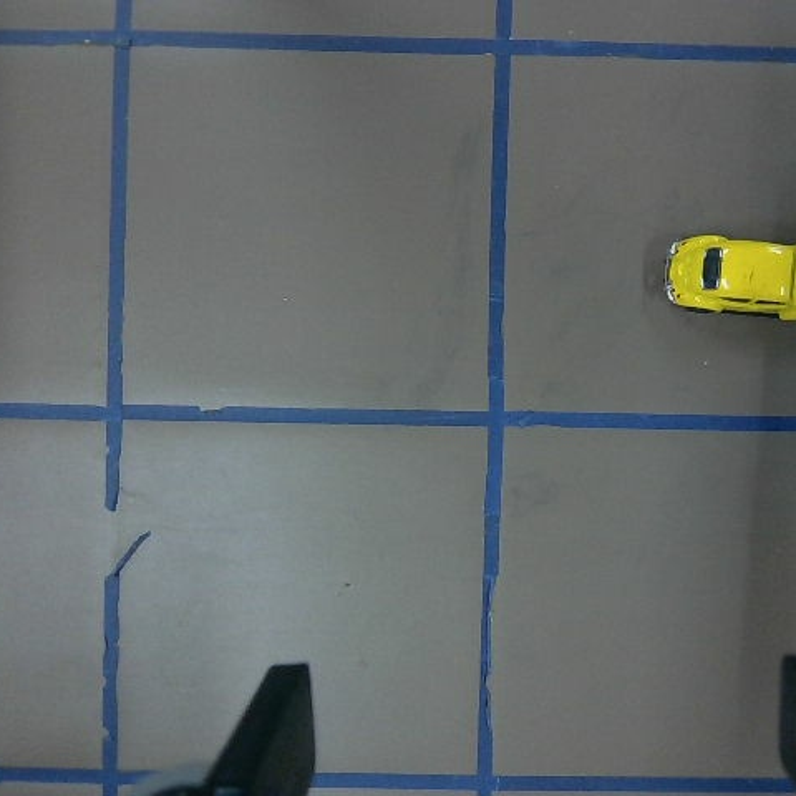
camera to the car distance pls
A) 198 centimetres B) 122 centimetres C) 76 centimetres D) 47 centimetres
D

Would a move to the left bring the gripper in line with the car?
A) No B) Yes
A

